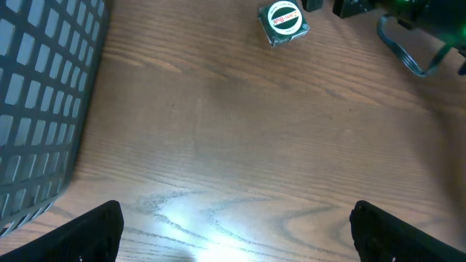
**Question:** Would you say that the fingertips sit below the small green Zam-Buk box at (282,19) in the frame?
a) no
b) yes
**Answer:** b

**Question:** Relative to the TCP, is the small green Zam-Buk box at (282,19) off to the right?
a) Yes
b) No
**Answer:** a

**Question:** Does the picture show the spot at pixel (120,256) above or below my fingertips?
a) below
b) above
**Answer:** a

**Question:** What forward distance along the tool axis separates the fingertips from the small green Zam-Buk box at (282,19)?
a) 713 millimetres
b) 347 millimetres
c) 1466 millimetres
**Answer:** b

